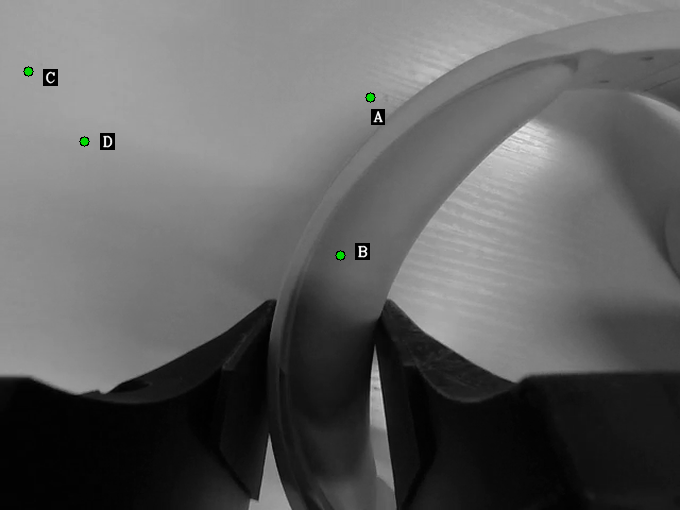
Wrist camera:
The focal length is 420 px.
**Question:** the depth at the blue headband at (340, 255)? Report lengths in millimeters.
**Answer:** The camera is 112 mm from the blue headband at (340, 255).

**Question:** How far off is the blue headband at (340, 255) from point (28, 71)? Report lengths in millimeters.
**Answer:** Best guess: 117 mm.

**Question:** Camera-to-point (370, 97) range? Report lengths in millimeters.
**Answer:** The depth is 135 mm.

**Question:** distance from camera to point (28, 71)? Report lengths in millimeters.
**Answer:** Around 131 mm.

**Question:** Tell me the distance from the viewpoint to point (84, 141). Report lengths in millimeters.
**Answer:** I'd say 136 mm.

